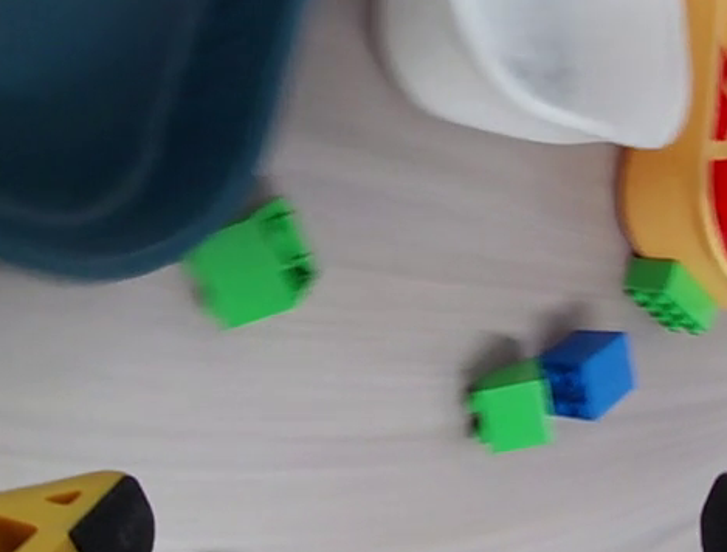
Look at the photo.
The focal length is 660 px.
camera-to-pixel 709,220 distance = 0.30 m
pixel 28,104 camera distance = 0.18 m
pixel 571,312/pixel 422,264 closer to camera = pixel 422,264
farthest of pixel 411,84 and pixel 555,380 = pixel 555,380
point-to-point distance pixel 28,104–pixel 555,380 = 0.26 m
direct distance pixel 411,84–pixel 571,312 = 0.16 m
